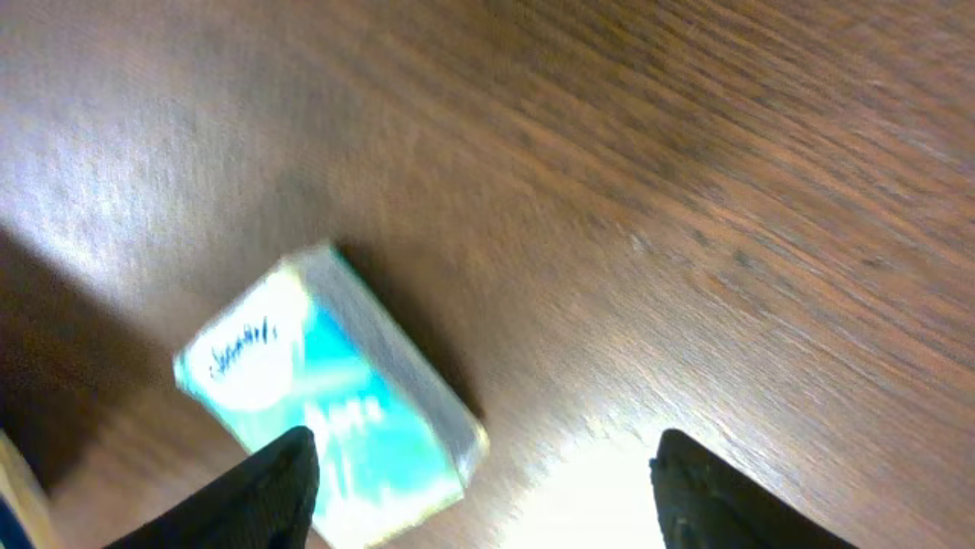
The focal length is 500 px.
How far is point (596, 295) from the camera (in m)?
0.132
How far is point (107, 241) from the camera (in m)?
0.158
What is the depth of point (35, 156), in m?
0.155
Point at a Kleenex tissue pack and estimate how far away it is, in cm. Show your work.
Position in the image: (302, 359)
Edges: (240, 298), (427, 515)
Apparent span = sqrt((427 - 240)^2 + (515 - 298)^2) = 286 px
Physical span ≈ 7.4 cm
Depth = focal length * physical span / apparent span = 500 * 7.4 / 286 = 12.9 cm
